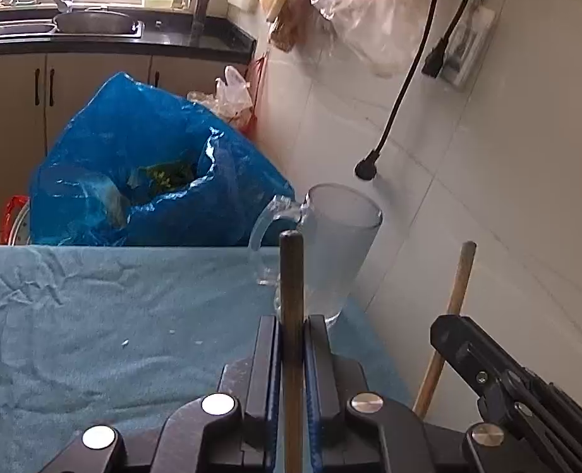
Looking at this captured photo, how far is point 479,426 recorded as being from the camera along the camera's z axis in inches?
2.63

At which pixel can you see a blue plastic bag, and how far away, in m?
(151,171), 0.695 m

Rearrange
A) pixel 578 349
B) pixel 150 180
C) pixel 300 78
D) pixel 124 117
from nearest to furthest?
pixel 578 349, pixel 124 117, pixel 150 180, pixel 300 78

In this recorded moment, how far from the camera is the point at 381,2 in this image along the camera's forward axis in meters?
0.484

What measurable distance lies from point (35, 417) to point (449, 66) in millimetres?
610

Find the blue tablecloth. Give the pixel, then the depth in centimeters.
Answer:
[12,341], 29.9 centimeters

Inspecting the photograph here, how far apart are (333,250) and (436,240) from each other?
21.0 cm

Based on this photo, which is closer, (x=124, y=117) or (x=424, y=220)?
(x=424, y=220)

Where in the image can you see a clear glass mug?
(333,246)

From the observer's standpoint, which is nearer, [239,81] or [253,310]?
[253,310]

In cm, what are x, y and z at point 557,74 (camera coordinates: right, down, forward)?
(28.6, -17.2, 31.8)

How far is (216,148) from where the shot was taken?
598 millimetres

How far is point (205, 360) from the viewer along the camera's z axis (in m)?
0.364

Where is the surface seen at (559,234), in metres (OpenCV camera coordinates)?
(0.280, 0.000, 0.336)

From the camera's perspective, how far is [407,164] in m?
0.561

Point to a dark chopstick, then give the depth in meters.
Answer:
(292, 284), 0.114 meters

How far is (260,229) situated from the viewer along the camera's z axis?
39.7cm

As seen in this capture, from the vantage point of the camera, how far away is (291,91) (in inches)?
36.57

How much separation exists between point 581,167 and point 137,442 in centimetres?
41.8

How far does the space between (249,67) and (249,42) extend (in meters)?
0.115

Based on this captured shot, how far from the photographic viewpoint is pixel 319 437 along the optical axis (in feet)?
0.240
